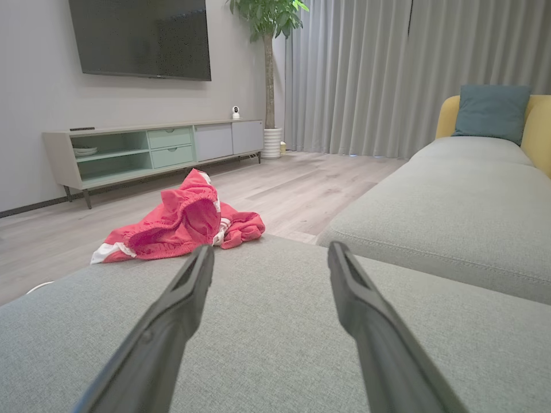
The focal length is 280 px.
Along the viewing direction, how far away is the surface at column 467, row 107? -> 2.305 m
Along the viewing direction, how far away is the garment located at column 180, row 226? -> 0.470 m
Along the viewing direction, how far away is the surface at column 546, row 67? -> 2.660 m
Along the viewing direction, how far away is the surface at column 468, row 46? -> 2.949 m
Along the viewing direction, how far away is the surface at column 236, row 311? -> 0.308 m
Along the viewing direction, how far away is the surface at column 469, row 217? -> 0.610 m
